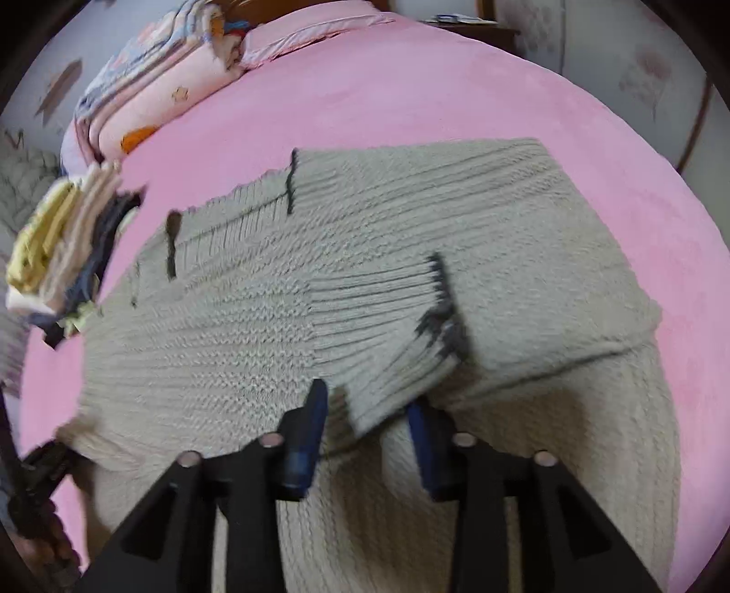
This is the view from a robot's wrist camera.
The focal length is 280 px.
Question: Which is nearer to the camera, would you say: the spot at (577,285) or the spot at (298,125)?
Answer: spot at (577,285)

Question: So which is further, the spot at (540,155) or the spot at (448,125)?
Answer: spot at (448,125)

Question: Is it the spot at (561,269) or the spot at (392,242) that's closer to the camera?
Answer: spot at (561,269)

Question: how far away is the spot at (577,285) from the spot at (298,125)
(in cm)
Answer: 34.5

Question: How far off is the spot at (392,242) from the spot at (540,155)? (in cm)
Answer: 14.6

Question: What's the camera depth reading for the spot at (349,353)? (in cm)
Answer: 14.2

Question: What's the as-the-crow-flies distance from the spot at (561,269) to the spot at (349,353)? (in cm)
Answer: 12.4

